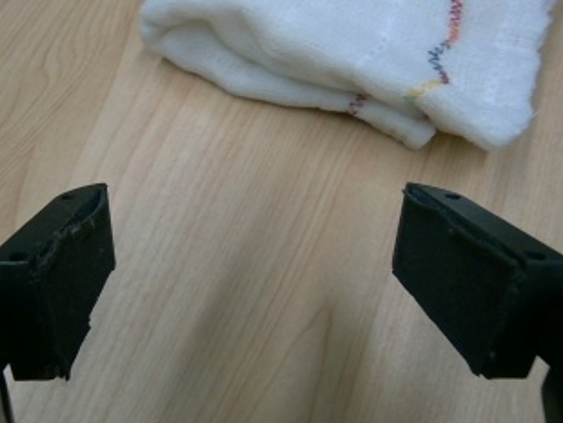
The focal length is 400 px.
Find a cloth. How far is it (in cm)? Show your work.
Position in the image: (351, 55)
Edges: (198, 75), (536, 75)
Size in the image = 536 - 198 = 338 px
Actual size ≈ 12.4 cm
Distance = focal length · actual size / size in the image = 400 · 12.4 / 338 = 14.7 cm
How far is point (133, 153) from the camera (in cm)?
16.1
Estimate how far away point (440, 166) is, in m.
0.144
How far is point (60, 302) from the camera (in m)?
0.075
